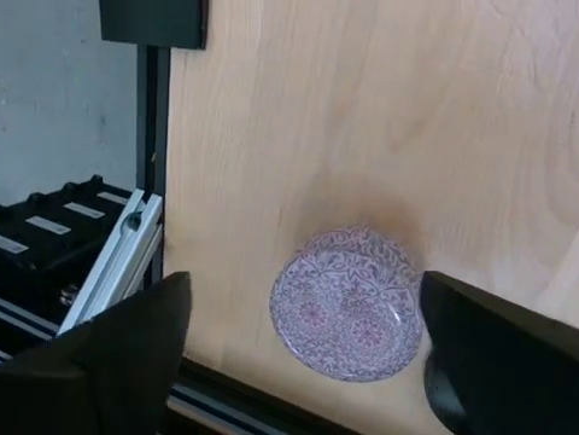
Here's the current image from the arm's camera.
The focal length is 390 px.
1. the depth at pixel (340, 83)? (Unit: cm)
Somewhere near 16.3 cm.
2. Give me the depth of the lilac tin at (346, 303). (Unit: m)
It's roughly 0.150 m from the lens.
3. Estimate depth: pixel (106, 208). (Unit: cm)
Close to 38.1 cm.
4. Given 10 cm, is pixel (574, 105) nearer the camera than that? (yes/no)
no
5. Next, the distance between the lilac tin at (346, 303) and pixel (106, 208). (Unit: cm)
Best guess: 31.2 cm.
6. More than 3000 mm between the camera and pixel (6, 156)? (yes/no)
no
